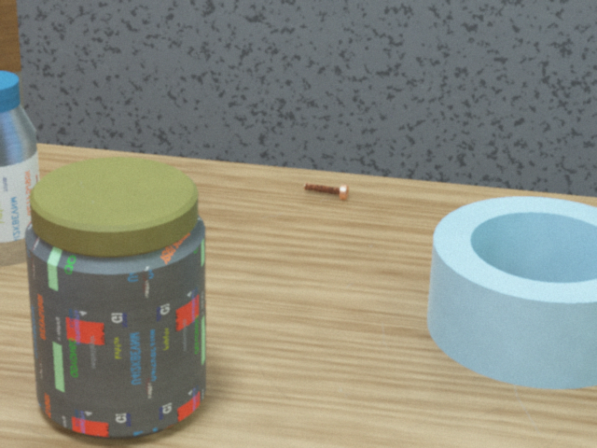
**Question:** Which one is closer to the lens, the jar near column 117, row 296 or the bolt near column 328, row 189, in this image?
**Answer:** the jar

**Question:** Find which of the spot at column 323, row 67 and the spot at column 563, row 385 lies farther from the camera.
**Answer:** the spot at column 323, row 67

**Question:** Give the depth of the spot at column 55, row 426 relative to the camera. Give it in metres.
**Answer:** 0.608 m

